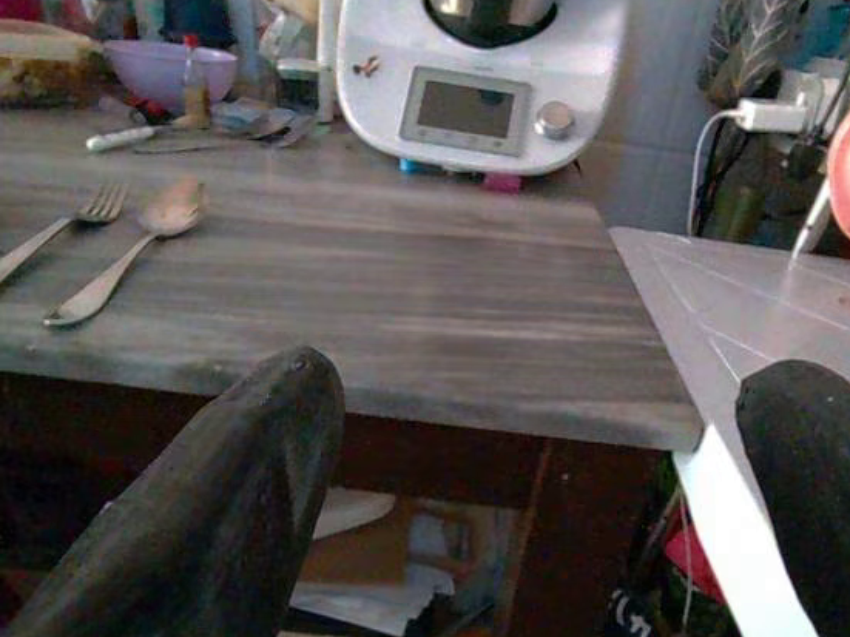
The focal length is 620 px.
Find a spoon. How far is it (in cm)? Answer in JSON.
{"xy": [173, 213], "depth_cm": 40.2}
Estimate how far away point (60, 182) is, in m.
0.46
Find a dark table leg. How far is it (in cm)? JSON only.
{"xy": [580, 519], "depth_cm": 34.4}
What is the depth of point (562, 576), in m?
0.37
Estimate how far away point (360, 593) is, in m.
0.70
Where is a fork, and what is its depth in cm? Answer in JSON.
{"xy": [101, 210], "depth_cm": 41.2}
